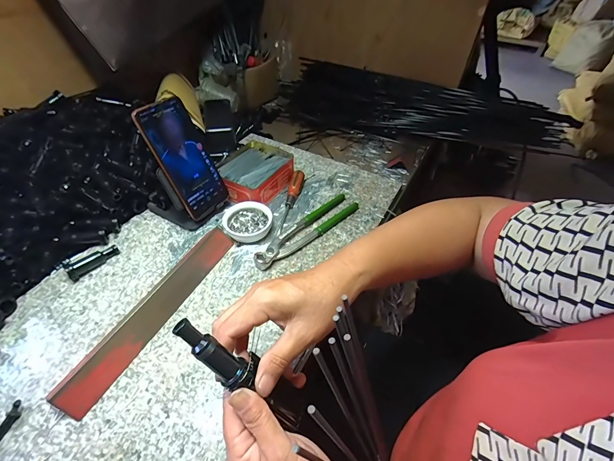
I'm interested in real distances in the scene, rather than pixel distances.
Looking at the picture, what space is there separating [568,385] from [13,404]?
486mm

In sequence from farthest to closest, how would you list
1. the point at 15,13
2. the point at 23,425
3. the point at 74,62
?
the point at 74,62 → the point at 15,13 → the point at 23,425

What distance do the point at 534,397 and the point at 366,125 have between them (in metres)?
0.62

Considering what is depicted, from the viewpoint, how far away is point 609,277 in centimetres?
21.3

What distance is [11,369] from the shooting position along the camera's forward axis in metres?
0.34

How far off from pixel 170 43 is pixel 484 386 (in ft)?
2.86

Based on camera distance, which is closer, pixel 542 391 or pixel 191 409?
pixel 542 391

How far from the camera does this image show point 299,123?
803 mm

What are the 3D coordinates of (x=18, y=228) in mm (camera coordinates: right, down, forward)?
(-391, -2, 423)

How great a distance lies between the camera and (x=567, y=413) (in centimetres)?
20.4

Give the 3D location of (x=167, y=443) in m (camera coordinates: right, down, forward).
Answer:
(-0.133, 0.203, 0.298)

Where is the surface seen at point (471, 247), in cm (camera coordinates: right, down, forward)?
(17.9, 1.8, 34.1)

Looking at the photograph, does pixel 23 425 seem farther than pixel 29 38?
No

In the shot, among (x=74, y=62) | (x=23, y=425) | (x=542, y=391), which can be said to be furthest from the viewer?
(x=74, y=62)

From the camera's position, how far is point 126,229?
498 millimetres

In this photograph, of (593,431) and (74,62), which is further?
(74,62)

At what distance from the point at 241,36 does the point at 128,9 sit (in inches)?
13.82

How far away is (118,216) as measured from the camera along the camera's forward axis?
1.604 ft

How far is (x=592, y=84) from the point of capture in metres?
2.06

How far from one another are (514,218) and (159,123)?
1.462 ft

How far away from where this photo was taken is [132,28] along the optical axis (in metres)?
0.56

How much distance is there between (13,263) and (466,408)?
0.54 meters

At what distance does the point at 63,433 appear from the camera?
0.30m
